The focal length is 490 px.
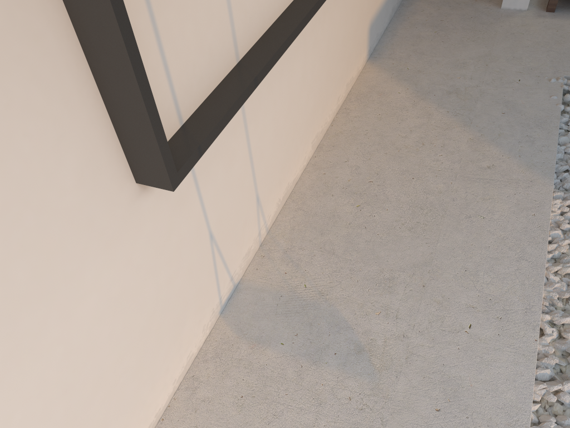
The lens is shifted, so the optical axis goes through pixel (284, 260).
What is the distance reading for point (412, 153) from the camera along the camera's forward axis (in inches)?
92.6

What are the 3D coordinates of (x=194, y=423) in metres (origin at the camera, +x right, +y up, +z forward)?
(-0.29, -0.52, 1.56)

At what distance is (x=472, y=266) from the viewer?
6.18 ft

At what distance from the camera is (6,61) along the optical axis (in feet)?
2.59

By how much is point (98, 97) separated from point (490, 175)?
70.2 inches

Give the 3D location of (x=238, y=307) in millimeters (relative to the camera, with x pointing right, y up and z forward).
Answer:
(-175, -176, 1845)

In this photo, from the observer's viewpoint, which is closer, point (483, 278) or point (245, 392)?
point (245, 392)

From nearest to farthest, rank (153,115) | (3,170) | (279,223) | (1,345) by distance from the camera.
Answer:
(3,170) → (1,345) → (153,115) → (279,223)

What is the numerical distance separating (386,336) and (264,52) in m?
1.01

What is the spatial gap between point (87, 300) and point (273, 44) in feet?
3.10

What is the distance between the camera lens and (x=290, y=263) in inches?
77.4

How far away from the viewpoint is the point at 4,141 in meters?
0.82

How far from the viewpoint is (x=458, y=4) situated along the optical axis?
11.0ft

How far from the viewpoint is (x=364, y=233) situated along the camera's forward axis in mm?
2040

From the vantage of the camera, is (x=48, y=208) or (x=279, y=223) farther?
(x=279, y=223)

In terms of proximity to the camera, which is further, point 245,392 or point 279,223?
point 279,223

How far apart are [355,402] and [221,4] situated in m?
1.22

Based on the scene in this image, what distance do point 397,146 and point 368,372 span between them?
1231mm

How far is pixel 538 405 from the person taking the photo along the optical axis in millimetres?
1540

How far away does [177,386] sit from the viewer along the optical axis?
165 centimetres

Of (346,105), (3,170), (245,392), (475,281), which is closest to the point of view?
(3,170)

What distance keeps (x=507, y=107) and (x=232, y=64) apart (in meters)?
1.72

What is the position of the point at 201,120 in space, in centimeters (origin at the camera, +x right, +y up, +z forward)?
(-22, 36, 127)
